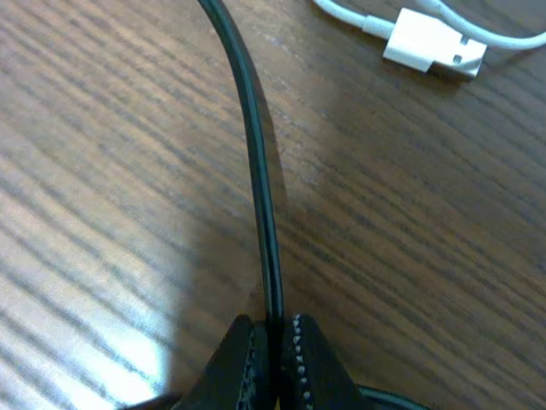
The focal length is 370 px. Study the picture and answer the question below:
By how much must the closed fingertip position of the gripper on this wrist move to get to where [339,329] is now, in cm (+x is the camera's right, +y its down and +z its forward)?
(1.8, 0.0, 0.6)

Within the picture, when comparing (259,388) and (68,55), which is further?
(68,55)

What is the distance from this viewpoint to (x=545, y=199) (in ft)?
0.341

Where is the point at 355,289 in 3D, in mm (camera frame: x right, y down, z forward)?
(23, 23, 102)

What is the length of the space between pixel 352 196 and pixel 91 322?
0.263ft

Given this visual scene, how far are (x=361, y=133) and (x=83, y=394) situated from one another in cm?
10.5

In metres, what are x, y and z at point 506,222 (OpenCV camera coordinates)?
(0.066, 0.005, 0.103)

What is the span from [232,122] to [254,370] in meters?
0.066

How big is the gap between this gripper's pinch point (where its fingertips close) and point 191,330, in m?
0.023

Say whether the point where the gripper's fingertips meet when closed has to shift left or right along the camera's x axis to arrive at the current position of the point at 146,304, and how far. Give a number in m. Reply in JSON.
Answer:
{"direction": "left", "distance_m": 0.035}

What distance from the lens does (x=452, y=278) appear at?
0.102m

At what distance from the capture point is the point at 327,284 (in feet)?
0.335

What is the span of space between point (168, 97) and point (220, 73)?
1.6 cm

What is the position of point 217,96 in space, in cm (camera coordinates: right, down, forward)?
(-1.6, -3.2, 10.7)

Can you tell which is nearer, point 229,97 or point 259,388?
point 259,388

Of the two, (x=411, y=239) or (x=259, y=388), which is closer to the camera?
(x=259, y=388)

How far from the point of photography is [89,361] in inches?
3.94

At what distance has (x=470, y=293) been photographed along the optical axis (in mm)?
102

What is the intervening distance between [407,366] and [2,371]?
0.110 metres

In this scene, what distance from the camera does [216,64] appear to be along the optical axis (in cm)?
10.8

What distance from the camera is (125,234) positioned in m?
0.104

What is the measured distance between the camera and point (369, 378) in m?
0.100

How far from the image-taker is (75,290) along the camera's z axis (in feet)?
0.335

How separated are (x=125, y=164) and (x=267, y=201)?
1.66 inches
